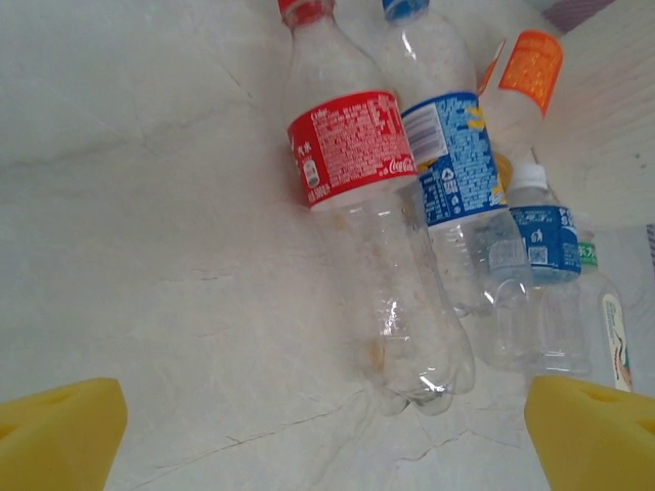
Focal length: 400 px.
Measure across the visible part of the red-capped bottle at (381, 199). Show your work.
True size ≈ 6.2 cm
Edges: (315, 219), (419, 188)
Size in the image = √((419 - 315)² + (219 - 188)²) = 109 px
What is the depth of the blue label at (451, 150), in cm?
24.6
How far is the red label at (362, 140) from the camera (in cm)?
20.5
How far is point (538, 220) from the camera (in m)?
0.284
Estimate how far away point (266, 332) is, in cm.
21.0
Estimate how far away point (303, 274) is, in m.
0.228
